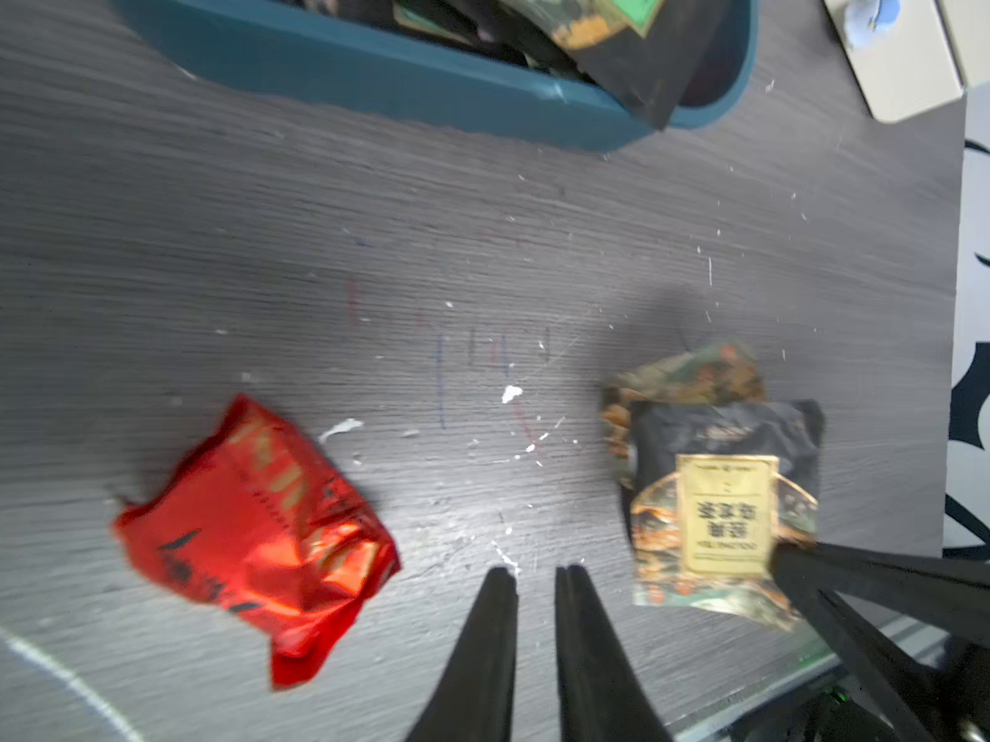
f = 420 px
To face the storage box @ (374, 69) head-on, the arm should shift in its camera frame up.
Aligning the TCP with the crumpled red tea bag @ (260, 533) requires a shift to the left.
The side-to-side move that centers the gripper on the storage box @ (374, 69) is two inches to the left.
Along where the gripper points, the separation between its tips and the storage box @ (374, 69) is three inches.
